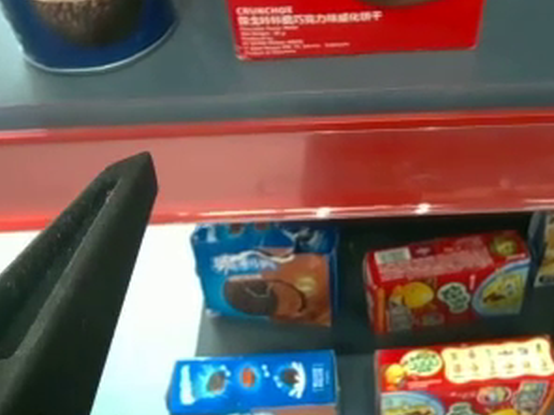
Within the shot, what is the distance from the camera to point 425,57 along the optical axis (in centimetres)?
24.0

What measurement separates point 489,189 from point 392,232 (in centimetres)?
37.7

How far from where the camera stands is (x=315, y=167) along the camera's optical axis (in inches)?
9.35

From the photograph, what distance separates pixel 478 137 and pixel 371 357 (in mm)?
406

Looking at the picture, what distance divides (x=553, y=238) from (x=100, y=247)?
0.540 meters

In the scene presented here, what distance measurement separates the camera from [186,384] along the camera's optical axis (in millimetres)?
510

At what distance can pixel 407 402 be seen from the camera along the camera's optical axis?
50.4 centimetres

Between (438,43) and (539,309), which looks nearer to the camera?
(438,43)

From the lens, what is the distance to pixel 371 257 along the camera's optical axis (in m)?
0.571

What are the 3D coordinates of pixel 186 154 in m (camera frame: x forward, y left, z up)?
(0.242, 0.034, 0.020)

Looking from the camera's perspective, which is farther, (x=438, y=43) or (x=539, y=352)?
(x=539, y=352)

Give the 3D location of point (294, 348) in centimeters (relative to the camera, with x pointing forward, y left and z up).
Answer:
(61.3, -2.0, -14.1)

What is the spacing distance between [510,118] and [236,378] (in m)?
0.355

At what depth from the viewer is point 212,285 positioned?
0.621 m

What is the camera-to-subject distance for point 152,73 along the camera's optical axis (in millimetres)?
254

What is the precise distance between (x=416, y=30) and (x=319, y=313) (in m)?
0.414

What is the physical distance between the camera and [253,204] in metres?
0.247

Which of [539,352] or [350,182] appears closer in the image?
[350,182]

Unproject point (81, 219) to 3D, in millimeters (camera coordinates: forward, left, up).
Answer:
(111, 33, -2)

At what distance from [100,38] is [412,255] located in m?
0.385

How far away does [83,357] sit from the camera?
0.100m
